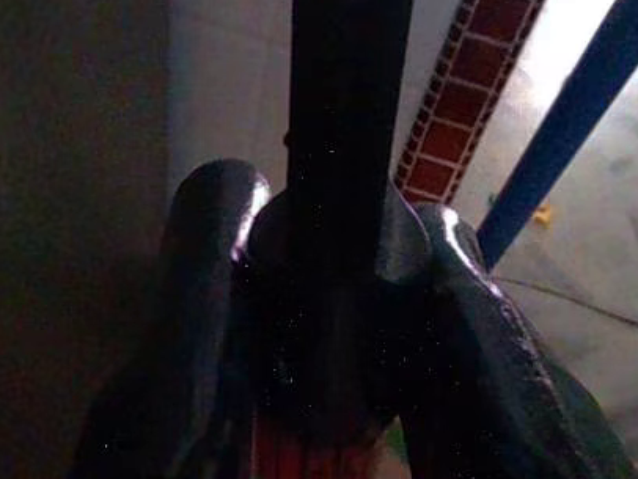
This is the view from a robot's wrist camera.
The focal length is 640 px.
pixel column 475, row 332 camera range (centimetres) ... 6.9
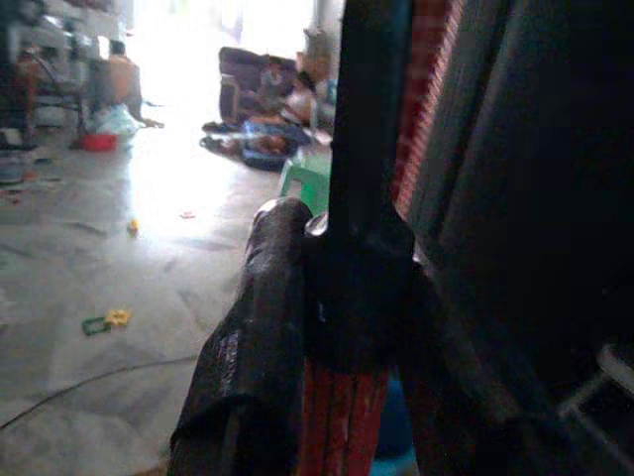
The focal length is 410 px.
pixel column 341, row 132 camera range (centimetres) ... 6.7
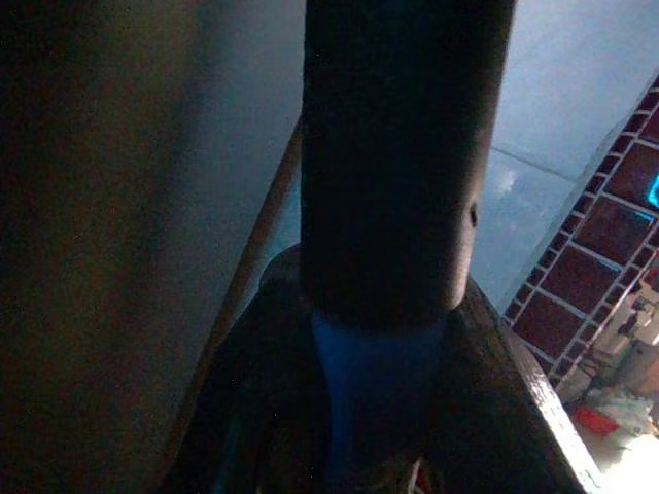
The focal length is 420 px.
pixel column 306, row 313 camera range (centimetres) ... 6.0
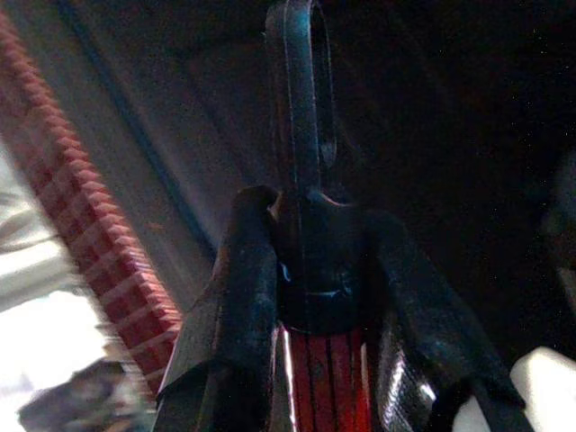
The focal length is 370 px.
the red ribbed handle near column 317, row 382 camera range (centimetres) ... 8.2
